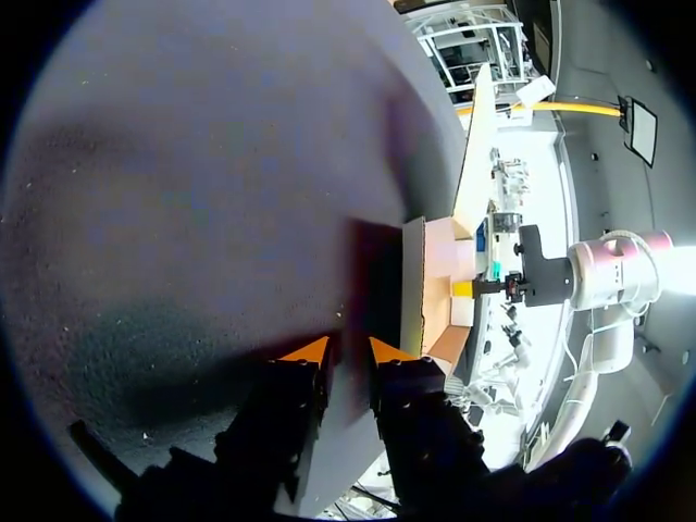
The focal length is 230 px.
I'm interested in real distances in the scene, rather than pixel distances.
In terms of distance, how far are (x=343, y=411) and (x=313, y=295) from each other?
0.08 meters

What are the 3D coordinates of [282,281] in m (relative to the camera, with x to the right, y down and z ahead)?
(-0.026, 0.010, 0.087)

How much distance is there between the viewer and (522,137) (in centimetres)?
324.8

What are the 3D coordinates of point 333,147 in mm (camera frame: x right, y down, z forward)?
(-9, -56, 110)

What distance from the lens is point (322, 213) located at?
10.5 centimetres

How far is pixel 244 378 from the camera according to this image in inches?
2.73

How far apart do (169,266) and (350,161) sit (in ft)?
0.34

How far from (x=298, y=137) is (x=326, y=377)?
10.7cm

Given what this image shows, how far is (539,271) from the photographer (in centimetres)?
22.3

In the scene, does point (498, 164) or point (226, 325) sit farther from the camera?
point (498, 164)

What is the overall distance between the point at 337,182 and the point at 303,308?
2.52 inches

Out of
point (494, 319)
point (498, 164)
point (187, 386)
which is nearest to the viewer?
point (187, 386)

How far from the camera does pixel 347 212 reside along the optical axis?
120 mm

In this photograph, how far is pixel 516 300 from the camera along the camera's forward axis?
9.22 inches

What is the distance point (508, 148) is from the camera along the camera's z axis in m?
3.77

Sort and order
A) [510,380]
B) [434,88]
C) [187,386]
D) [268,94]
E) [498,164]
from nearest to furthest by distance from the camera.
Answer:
[187,386] < [268,94] < [434,88] < [510,380] < [498,164]

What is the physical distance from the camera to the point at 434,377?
7.1 cm

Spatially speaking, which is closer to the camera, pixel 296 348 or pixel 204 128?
pixel 204 128

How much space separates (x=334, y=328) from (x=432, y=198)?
198 millimetres

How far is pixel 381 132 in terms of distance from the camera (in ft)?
0.50

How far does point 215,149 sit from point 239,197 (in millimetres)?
19

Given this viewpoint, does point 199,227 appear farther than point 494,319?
No

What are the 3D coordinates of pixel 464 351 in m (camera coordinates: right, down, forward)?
(0.725, 0.613, 1.230)
